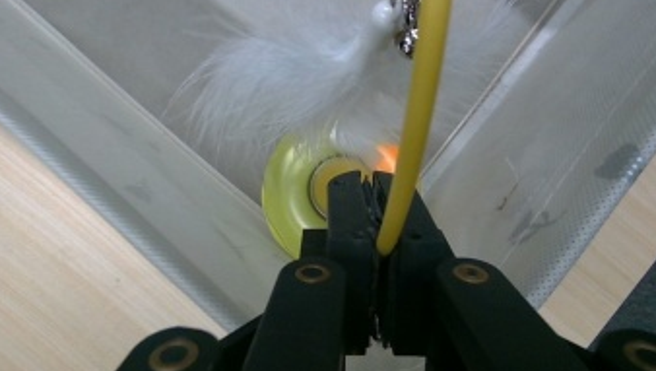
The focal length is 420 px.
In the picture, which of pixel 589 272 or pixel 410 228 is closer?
pixel 410 228

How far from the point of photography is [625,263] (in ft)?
0.955

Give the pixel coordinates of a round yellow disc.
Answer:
[294, 189]

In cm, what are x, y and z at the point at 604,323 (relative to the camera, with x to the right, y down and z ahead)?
(19.2, 9.6, 29.2)

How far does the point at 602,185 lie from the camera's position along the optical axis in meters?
0.105

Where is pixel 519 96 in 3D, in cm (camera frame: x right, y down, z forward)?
(11.9, -5.6, 26.1)

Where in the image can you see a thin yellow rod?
[427,72]

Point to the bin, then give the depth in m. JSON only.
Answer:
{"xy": [65, 65], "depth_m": 0.292}

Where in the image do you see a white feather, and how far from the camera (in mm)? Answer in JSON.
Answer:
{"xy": [288, 84], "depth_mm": 291}

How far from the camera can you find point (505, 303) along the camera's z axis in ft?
0.213

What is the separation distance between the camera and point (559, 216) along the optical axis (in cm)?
11.4

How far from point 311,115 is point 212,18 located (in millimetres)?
102

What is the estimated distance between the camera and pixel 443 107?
0.294 meters

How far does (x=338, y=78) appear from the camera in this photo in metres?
0.287

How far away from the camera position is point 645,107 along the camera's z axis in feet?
0.368

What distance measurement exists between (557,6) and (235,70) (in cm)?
22.9

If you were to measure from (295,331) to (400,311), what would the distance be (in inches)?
1.12

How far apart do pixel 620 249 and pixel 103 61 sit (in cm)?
38.8

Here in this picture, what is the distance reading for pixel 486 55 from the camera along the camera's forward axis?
0.292m

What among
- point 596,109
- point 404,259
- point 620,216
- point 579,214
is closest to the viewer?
point 404,259

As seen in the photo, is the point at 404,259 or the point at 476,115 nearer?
the point at 404,259
